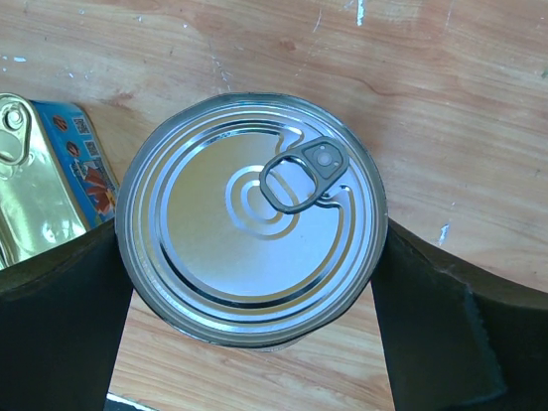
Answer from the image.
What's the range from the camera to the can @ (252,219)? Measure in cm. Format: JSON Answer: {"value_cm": 11.6}
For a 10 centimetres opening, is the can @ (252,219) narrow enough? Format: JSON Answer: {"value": true}
